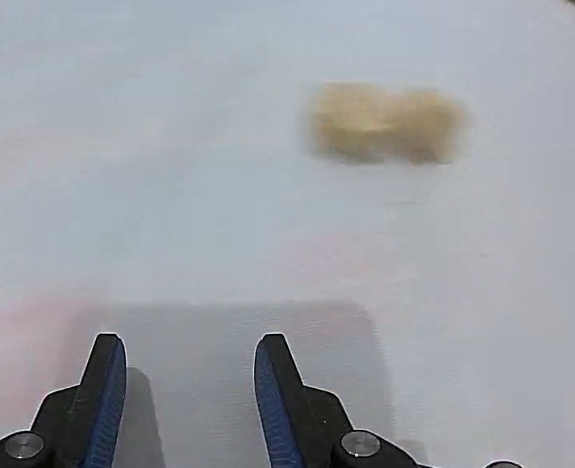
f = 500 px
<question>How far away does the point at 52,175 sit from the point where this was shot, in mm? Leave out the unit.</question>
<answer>172</answer>
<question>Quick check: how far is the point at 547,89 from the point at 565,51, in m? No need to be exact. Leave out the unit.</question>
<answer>0.06</answer>
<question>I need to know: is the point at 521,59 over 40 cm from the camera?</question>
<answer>no</answer>
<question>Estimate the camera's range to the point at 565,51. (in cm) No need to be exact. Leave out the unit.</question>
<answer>27</answer>
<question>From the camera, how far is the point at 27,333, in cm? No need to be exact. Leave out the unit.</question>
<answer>13</answer>
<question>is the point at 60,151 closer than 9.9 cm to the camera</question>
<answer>no</answer>
